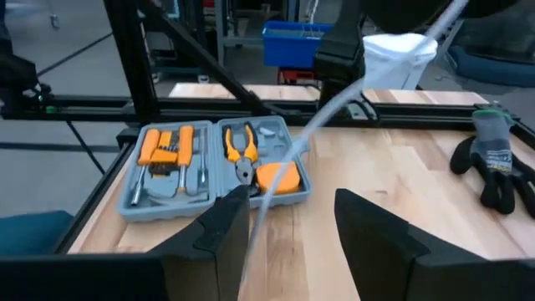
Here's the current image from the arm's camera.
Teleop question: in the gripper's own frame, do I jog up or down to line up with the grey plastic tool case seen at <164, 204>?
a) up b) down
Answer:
b) down
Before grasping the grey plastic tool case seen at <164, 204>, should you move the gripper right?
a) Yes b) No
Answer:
b) No
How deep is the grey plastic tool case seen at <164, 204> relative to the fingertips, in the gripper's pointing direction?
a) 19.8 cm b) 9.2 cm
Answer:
a) 19.8 cm
